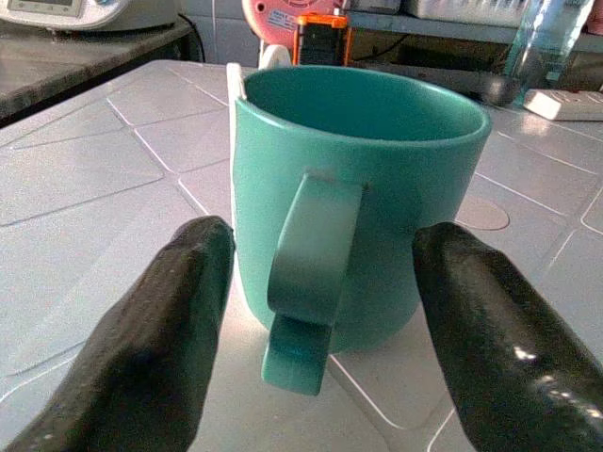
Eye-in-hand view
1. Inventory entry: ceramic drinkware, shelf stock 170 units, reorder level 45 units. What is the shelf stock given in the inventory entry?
The shelf stock is 170 units.
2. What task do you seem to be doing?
I seem to be reaching in to grasp the green mug, with a gripper finger on either side of it.
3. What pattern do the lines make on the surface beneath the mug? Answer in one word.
Tiled
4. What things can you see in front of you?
I can see a green mug, my two black gripper fingers, a tiled surface, and some items in the background, including a pink object and an orange and black one.
5. distance from camera to the surface at (26, 253), in millimeters?
187mm
